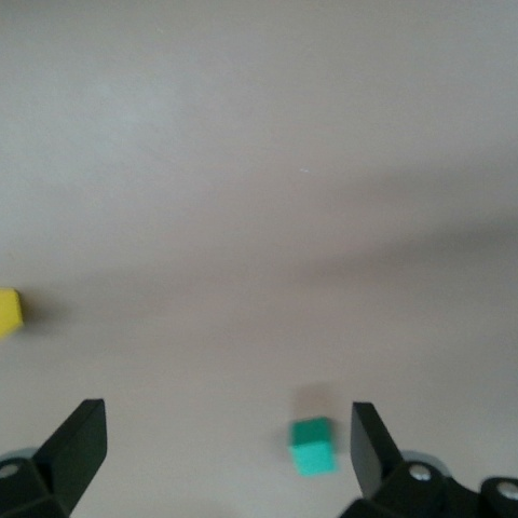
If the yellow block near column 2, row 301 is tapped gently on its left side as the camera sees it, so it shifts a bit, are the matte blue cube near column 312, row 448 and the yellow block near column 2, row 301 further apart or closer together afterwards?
closer together

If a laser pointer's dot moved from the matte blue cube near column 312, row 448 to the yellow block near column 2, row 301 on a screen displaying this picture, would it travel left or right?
left

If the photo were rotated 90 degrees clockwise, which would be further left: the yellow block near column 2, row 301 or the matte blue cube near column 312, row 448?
the matte blue cube

